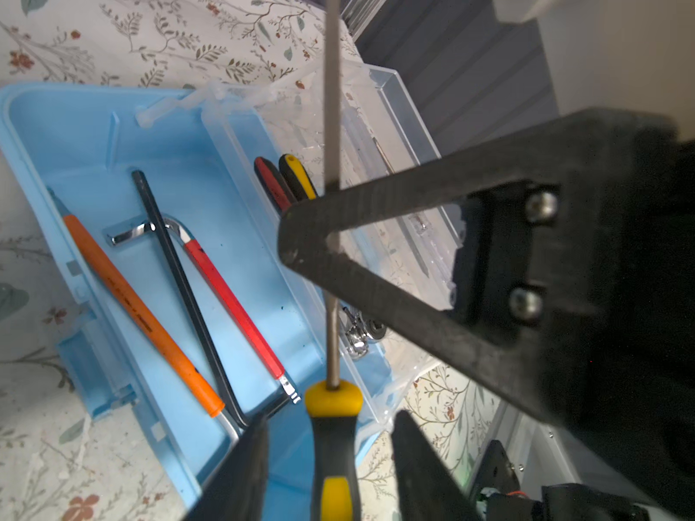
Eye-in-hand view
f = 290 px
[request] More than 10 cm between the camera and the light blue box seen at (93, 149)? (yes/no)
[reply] Yes.
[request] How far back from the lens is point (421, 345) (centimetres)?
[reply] 7.8 cm, roughly.
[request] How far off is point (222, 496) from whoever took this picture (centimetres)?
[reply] Maybe 6.1 cm.
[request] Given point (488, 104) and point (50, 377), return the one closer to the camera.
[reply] Closer: point (50, 377)
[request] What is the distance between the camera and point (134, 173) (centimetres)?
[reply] The camera is 20.4 cm from point (134, 173).
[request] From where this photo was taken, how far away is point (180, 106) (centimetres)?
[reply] 18.8 cm from the camera.
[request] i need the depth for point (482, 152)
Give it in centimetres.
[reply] 7.2 cm or so.
